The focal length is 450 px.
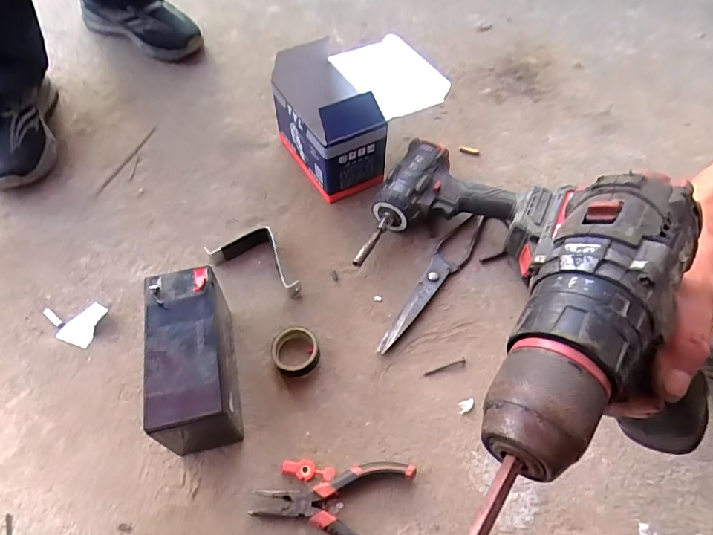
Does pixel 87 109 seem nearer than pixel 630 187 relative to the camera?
No

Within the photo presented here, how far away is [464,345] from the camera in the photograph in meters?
0.489

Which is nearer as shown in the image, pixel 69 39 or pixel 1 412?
pixel 1 412

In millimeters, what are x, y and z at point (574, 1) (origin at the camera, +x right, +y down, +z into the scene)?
(374, -456, 767)

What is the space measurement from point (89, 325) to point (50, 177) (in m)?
0.243

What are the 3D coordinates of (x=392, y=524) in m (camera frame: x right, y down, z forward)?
(0.032, 0.228, 0.397)

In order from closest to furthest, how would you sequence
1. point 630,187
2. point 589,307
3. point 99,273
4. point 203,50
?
point 589,307, point 630,187, point 99,273, point 203,50

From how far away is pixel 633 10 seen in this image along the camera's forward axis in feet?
2.445

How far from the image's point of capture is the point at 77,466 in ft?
1.364

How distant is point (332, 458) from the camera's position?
426 mm

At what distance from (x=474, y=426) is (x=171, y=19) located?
710 mm

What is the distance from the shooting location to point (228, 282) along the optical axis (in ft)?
1.723

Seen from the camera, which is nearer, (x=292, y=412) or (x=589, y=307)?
(x=589, y=307)

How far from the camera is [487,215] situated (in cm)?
55.1

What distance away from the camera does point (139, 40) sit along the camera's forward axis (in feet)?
2.293

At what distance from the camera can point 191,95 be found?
68.9cm

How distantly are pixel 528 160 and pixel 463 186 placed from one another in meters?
0.143

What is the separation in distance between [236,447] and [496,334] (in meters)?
0.292

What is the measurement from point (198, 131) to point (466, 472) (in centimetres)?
56.9

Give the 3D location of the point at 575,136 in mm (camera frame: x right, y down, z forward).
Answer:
(310, -185, 634)

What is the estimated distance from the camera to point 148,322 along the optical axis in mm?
394

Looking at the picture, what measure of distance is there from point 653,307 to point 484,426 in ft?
0.269

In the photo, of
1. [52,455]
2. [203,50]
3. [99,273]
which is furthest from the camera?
[203,50]
